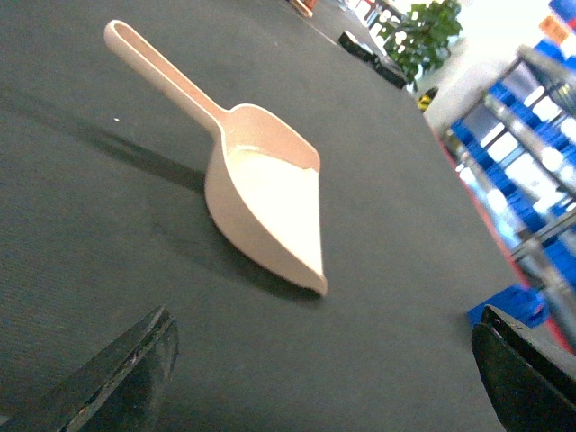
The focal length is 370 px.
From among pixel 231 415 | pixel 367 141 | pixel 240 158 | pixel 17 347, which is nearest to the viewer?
pixel 17 347

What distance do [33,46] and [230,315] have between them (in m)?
0.349

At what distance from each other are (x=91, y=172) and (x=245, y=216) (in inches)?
5.47

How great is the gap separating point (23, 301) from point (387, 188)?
0.590m

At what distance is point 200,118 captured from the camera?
34.4 centimetres

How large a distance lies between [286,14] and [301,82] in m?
0.516

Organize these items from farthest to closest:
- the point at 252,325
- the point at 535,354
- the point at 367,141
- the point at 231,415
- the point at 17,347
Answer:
the point at 367,141
the point at 252,325
the point at 231,415
the point at 17,347
the point at 535,354

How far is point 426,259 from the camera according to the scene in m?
0.580

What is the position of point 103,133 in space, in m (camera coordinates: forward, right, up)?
(0.351, -0.187, 0.089)

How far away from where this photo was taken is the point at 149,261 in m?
0.292

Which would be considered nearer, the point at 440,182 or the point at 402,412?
the point at 402,412

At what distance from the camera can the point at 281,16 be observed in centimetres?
111.0

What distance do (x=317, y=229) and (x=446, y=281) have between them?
263 mm

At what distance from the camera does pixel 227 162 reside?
1.059ft

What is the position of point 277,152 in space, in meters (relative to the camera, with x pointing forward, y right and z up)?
(0.497, -0.024, 0.099)

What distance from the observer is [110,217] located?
29.7 centimetres

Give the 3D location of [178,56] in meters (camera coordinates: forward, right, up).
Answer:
(0.549, -0.177, 0.257)

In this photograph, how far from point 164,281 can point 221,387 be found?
0.305 ft

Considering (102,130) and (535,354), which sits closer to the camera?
(535,354)

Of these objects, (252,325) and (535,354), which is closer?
(535,354)

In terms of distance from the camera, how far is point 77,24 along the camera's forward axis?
0.444 m

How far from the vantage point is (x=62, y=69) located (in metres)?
0.378

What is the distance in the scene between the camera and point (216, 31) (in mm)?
714
